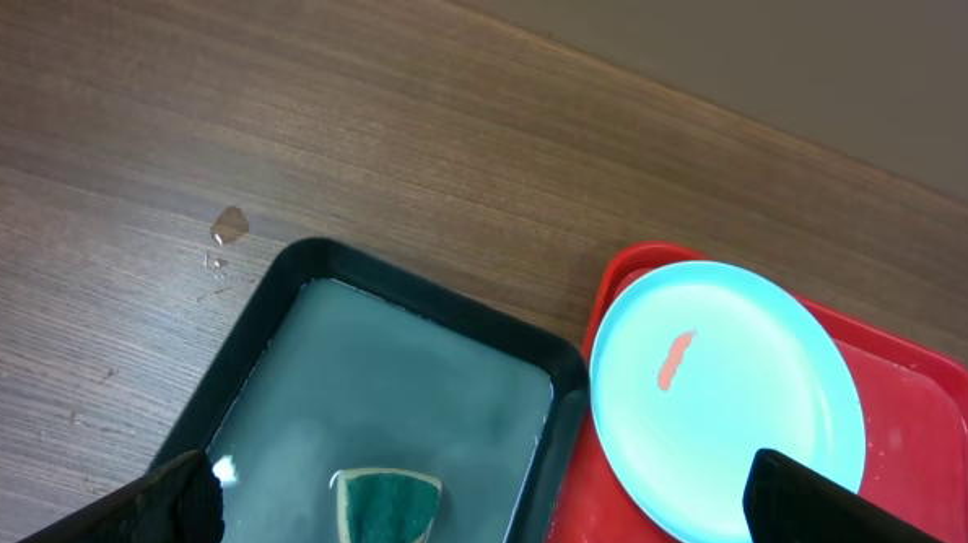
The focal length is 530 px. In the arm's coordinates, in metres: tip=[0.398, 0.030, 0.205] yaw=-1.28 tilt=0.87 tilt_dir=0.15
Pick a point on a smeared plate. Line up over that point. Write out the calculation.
Smeared plate: pixel (744, 407)
Going straight down, the gripper lands at: (415, 502)
Offset right in the picture ≈ 0.212 m
Offset up in the picture ≈ 0.061 m
Picture right, in the arm's axes = (cos(yaw), sin(yaw)) = (cos(-1.28), sin(-1.28)) = (0.287, -0.958)
Picture up, in the arm's axes = (-sin(yaw), cos(yaw)) = (0.958, 0.287)
Move = offset right * picture right + offset up * picture up = 0.212 * (0.287, -0.958) + 0.061 * (0.958, 0.287) = (0.119, -0.186) m
Target = tip + move = (0.398, 0.030) + (0.119, -0.186) = (0.517, -0.156) m
Length of the move = sqrt(0.119^2 + (-0.186)^2) = 0.221 m
Lined up already (within 0.02 m)? 0.221 >= 0.02, so no
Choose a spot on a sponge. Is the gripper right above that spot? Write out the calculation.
Sponge: pixel (386, 517)
Going straight down, the gripper lands at: (415, 502)
Offset right in the picture ≈ -0.014 m
Offset up in the picture ≈ -0.007 m
Picture right, in the arm's axes = (cos(yaw), sin(yaw)) = (cos(-1.28), sin(-1.28)) = (0.287, -0.958)
Picture up, in the arm's axes = (-sin(yaw), cos(yaw)) = (0.958, 0.287)
Move = offset right * picture right + offset up * picture up = -0.014 * (0.287, -0.958) + (-0.007) * (0.958, 0.287) = (-0.011, 0.011) m
Target = tip + move = (0.398, 0.030) + (-0.011, 0.011) = (0.387, 0.041) m
Length of the move = sqrt((-0.011)^2 + 0.011^2) = 0.016 m
Lined up (within 0.02 m)? 0.016 < 0.02, so yes
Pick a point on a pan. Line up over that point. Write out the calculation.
Pan: pixel (418, 290)
Going straight down, the gripper lands at: (415, 502)
Offset right in the picture ≈ -0.005 m
Offset up in the picture ≈ 0.117 m
Picture right, in the arm's axes = (cos(yaw), sin(yaw)) = (cos(-1.28), sin(-1.28)) = (0.287, -0.958)
Picture up, in the arm's axes = (-sin(yaw), cos(yaw)) = (0.958, 0.287)
Move = offset right * picture right + offset up * picture up = -0.005 * (0.287, -0.958) + 0.117 * (0.958, 0.287) = (0.111, 0.038) m
Target = tip + move = (0.398, 0.030) + (0.111, 0.038) = (0.509, 0.068) m
Length of the move = sqrt(0.111^2 + 0.038^2) = 0.117 m
Lined up already (within 0.02 m)? 0.117 >= 0.02, so no
